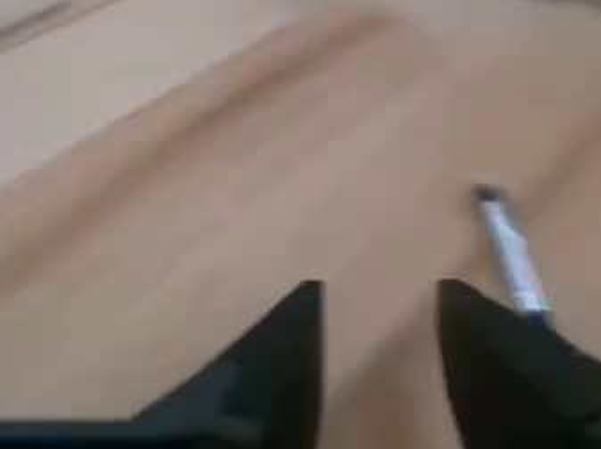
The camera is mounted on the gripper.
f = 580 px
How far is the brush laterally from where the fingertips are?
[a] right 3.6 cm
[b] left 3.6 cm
[a]
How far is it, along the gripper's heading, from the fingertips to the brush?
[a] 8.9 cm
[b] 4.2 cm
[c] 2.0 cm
[b]
